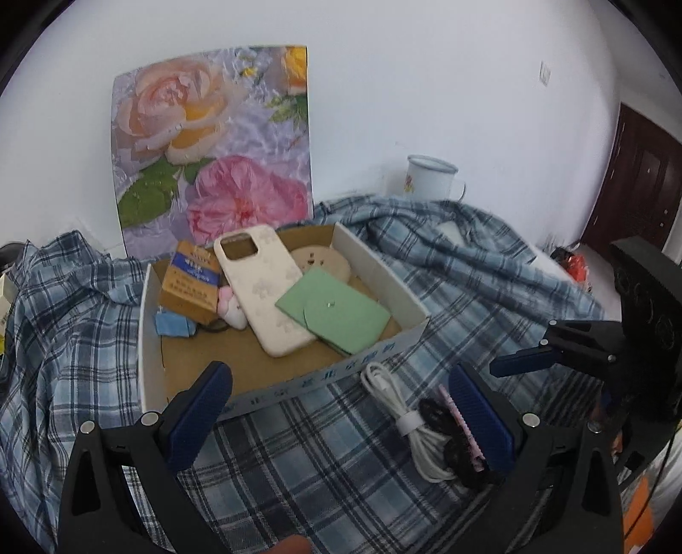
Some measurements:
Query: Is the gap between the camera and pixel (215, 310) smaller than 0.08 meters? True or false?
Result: false
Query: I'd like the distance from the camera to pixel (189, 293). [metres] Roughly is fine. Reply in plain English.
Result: 0.20 meters or so.
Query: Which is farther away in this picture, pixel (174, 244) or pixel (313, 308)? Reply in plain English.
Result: I think pixel (174, 244).
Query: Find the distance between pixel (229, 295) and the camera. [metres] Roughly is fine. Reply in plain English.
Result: About 0.23 meters from the camera.
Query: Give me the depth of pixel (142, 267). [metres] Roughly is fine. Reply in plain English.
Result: 0.26 meters.
